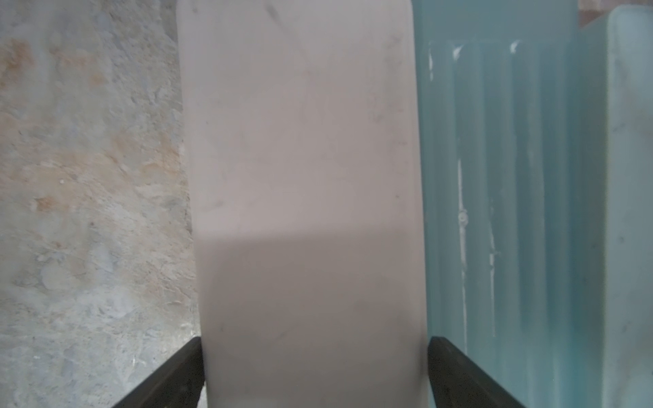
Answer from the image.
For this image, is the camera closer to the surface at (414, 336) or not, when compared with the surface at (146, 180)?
yes
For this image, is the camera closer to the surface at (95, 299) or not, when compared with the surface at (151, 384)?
no
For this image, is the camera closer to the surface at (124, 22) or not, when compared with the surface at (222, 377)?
no
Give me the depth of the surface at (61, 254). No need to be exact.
around 11 centimetres
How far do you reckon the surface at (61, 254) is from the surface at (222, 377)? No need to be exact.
around 10 centimetres
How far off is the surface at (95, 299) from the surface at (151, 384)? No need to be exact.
around 7 centimetres
